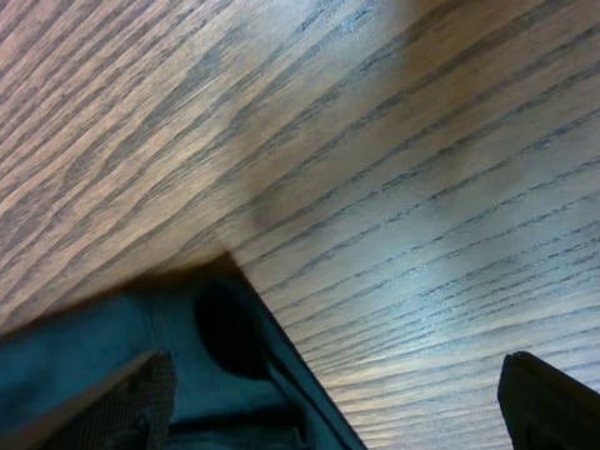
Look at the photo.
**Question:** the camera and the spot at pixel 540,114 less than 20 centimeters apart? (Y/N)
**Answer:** Y.

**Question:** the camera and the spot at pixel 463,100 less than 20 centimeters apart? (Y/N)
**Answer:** Y.

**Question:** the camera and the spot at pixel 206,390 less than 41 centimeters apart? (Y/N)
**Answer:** Y.

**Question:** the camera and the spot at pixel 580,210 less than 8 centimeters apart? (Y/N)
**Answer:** N.

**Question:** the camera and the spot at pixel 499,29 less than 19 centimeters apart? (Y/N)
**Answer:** Y.

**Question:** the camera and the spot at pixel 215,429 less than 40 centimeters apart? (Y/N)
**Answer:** Y.

